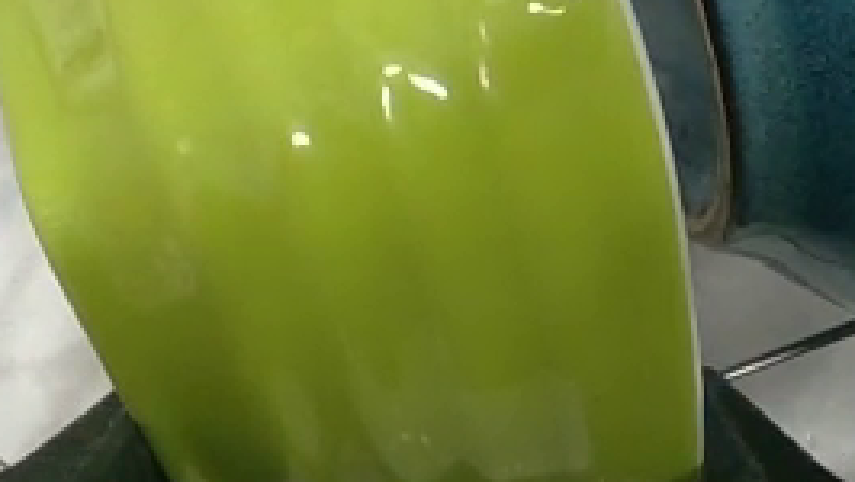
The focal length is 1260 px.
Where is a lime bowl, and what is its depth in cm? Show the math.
Location: (326, 69)
Endpoints: (37, 228), (635, 29)
Span in pixels = √((635 − 37)² + (228 − 29)²) = 630 px
True span ≈ 5.1 cm
Distance from the camera = focal length × true span / span in pixels = 1260 × 5.1 / 630 = 10.2 cm
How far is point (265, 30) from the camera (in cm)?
9.7
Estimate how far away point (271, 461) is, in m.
0.11
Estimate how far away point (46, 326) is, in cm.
22.5
